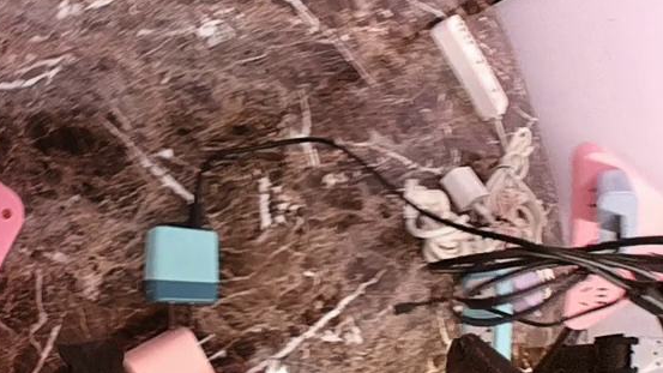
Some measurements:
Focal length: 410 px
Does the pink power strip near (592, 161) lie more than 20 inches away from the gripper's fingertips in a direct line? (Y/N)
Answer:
N
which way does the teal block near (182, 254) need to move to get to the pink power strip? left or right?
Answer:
right
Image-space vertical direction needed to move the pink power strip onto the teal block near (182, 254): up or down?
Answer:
down
